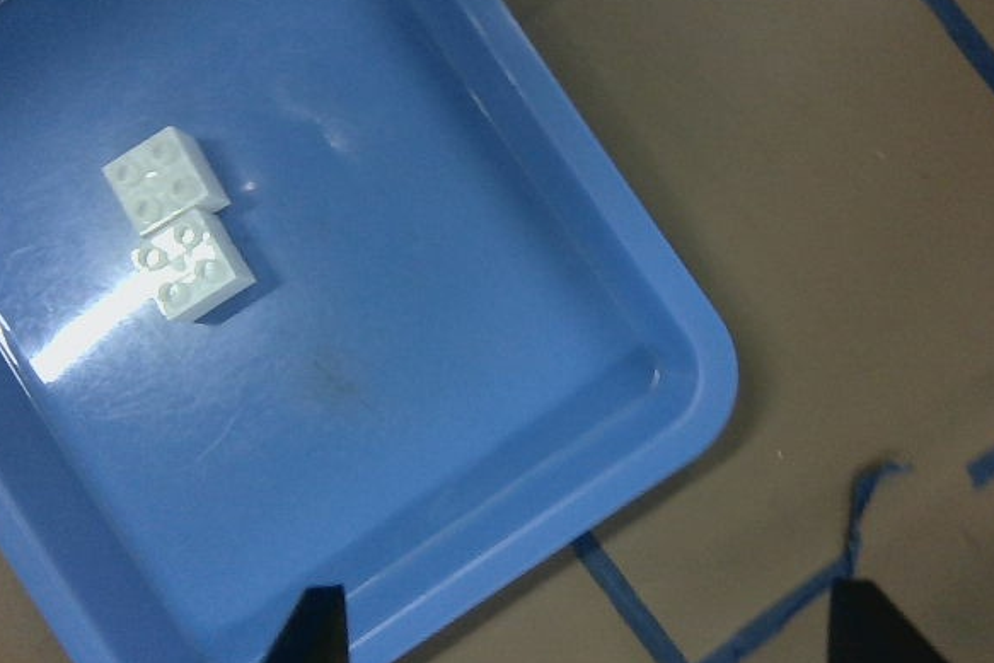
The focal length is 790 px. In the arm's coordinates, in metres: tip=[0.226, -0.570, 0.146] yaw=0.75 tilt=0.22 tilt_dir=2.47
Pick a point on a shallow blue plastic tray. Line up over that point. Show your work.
Shallow blue plastic tray: at (471, 357)
Going straight down, the gripper lands at: (572, 514)
Offset right in the picture ≈ -0.038 m
Offset up in the picture ≈ 0.057 m
Picture right, in the arm's axes = (cos(yaw), sin(yaw)) = (cos(0.75), sin(0.75)) = (0.732, 0.682)
Picture up, in the arm's axes = (-sin(yaw), cos(yaw)) = (-0.682, 0.732)
Move = offset right · picture right + offset up · picture up = -0.038 · (0.732, 0.682) + 0.057 · (-0.682, 0.732) = (-0.067, 0.016) m
Target = tip + move = (0.226, -0.570) + (-0.067, 0.016) = (0.159, -0.554) m
Length of the move = √((-0.067)² + 0.016²) = 0.069 m
Already lined up (within 0.02 m)? 0.069 ≥ 0.02, so no
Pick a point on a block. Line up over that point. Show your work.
Block: at (164, 178)
Going straight down, the gripper lands at: (572, 514)
Offset right in the picture ≈ -0.152 m
Offset up in the picture ≈ 0.127 m
Picture right, in the arm's axes = (cos(yaw), sin(yaw)) = (cos(0.75), sin(0.75)) = (0.732, 0.682)
Picture up, in the arm's axes = (-sin(yaw), cos(yaw)) = (-0.682, 0.732)
Move = offset right · picture right + offset up · picture up = -0.152 · (0.732, 0.682) + 0.127 · (-0.682, 0.732) = (-0.198, -0.011) m
Target = tip + move = (0.226, -0.570) + (-0.198, -0.011) = (0.028, -0.581) m
Length of the move = √((-0.198)² + (-0.011)²) = 0.198 m
Already lined up (within 0.02 m)? 0.198 ≥ 0.02, so no
